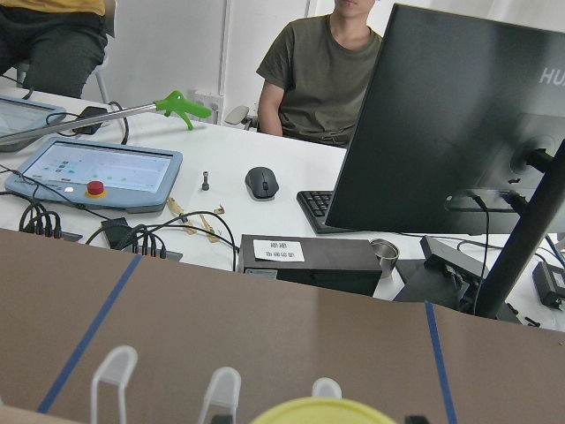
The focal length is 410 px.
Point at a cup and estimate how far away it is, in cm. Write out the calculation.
Position in the image: (387, 252)
Opposite edges: (382, 239), (391, 270)
Size in pixels = √((391 − 382)² + (270 − 239)²) = 32 px
Physical size ≈ 5.9 cm
Distance = focal length × physical size / size in pixels = 410 × 5.9 / 32 = 75.6 cm
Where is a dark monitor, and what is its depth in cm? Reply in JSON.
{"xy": [465, 93], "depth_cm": 50.5}
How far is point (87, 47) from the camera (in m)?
1.43
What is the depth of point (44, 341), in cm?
42.8
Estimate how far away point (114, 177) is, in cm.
82.9
